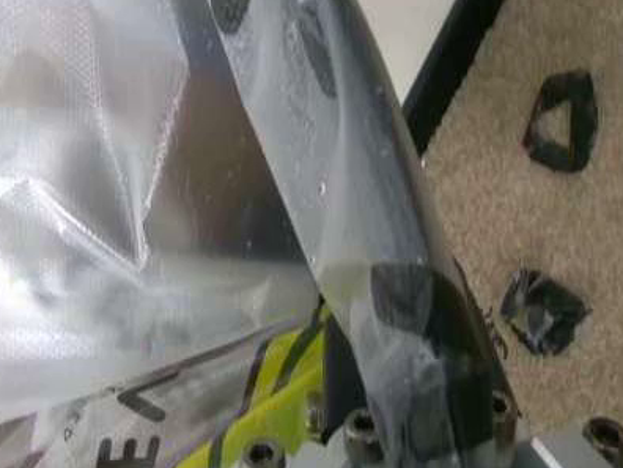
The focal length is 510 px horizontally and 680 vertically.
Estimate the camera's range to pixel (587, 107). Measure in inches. 16.2 in.
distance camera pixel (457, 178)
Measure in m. 0.497 m.
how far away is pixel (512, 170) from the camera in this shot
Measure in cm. 45.5 cm.
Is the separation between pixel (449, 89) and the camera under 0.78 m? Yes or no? Yes.
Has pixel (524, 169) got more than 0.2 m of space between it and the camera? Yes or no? Yes.
